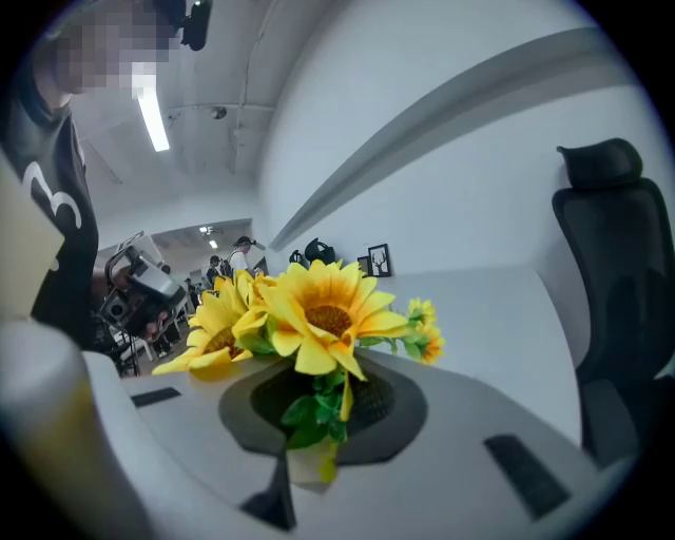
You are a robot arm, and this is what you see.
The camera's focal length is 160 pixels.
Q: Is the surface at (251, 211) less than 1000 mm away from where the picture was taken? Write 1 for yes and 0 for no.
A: 0
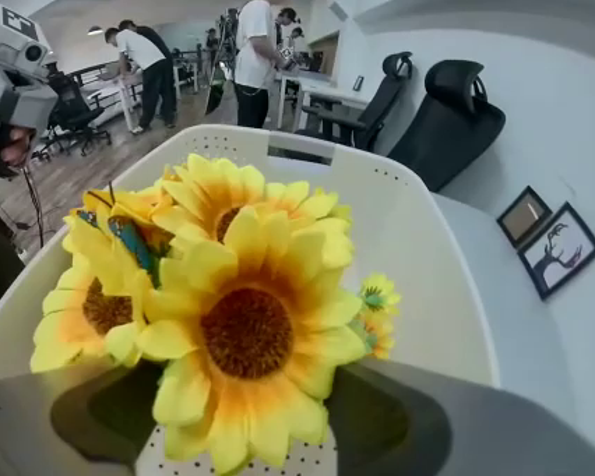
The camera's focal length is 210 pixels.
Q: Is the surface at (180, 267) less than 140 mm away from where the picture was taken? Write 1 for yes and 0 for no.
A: 1
